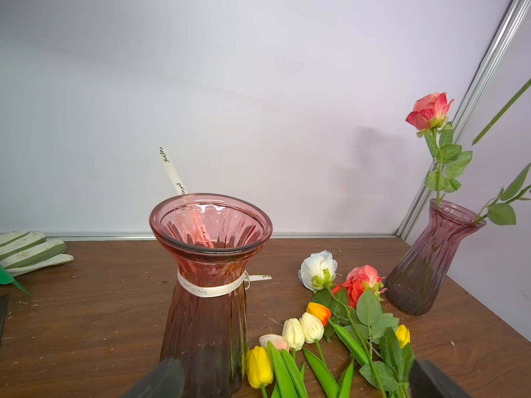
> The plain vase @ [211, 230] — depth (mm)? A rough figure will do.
231 mm
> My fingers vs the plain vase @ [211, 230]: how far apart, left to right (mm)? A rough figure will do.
left 79 mm
